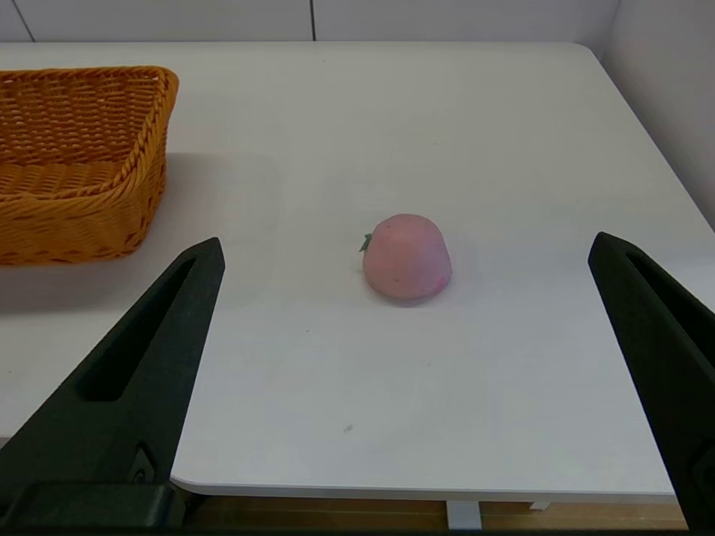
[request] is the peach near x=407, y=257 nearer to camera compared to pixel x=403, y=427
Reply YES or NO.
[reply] NO
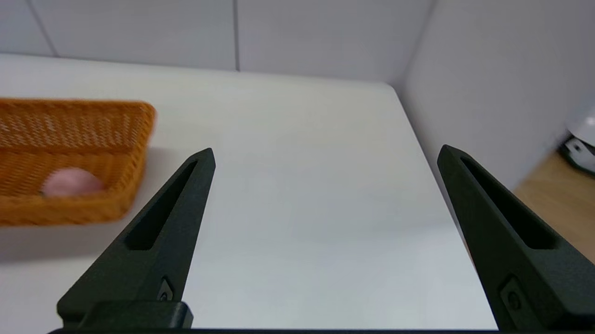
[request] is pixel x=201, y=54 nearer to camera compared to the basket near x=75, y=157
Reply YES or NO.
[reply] NO
